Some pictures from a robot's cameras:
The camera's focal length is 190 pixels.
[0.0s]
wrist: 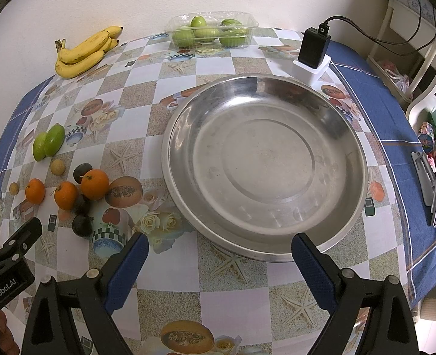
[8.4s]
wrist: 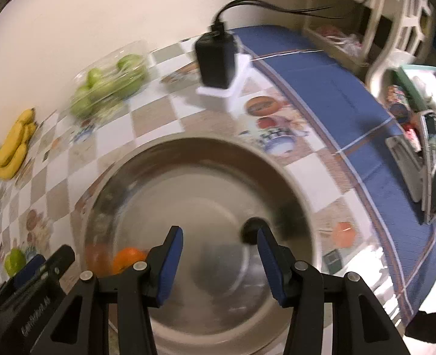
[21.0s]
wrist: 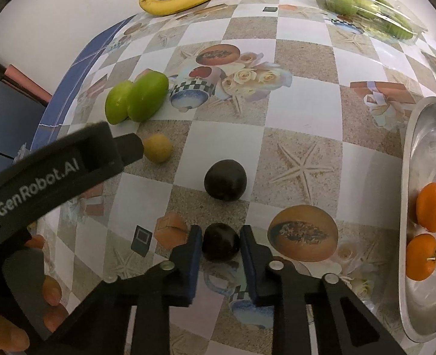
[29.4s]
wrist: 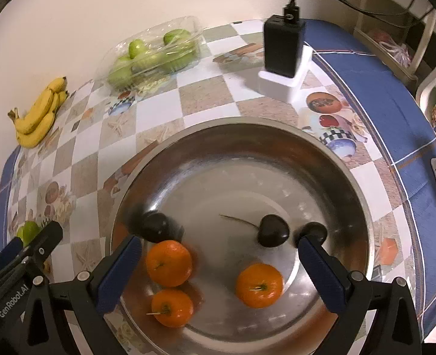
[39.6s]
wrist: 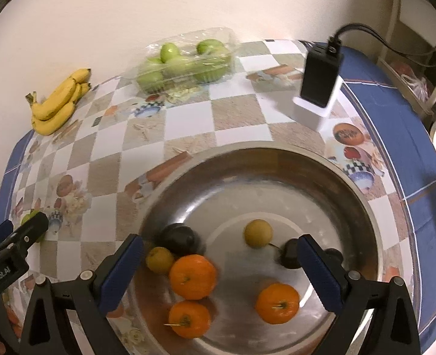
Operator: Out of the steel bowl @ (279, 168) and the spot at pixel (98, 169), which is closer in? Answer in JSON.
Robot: {"estimate": "steel bowl @ (279, 168)"}
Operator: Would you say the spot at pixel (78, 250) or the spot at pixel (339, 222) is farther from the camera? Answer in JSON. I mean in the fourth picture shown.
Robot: {"estimate": "spot at pixel (78, 250)"}
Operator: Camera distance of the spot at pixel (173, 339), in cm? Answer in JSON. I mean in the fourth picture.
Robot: {"estimate_cm": 11.6}
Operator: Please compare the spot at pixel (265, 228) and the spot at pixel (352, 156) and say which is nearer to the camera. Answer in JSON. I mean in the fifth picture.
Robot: {"estimate": "spot at pixel (265, 228)"}
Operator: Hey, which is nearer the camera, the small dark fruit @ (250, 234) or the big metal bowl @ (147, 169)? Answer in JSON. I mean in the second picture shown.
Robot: {"estimate": "small dark fruit"}
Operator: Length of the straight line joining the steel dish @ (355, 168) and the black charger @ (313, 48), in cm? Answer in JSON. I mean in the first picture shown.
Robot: {"estimate_cm": 20.1}
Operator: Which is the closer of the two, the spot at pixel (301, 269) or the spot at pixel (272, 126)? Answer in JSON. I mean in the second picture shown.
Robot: {"estimate": "spot at pixel (301, 269)"}
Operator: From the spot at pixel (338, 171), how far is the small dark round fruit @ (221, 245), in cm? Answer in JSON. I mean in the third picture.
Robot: {"estimate_cm": 10.2}
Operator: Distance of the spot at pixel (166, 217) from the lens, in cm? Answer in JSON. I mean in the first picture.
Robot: {"estimate_cm": 18.6}
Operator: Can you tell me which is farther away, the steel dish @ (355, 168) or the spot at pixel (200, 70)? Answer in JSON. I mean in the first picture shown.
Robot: {"estimate": "spot at pixel (200, 70)"}
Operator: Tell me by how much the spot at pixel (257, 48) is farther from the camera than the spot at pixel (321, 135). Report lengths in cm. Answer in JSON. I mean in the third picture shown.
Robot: {"estimate_cm": 3.9}
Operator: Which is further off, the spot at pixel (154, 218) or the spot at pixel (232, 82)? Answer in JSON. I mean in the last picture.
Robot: {"estimate": "spot at pixel (232, 82)"}
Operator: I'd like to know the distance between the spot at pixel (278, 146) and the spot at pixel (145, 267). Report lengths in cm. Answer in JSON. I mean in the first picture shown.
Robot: {"estimate_cm": 20.5}
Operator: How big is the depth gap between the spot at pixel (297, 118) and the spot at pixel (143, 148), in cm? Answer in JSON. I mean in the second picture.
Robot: {"estimate_cm": 3.9}
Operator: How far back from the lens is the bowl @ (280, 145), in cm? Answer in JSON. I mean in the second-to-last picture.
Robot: {"estimate_cm": 16.4}
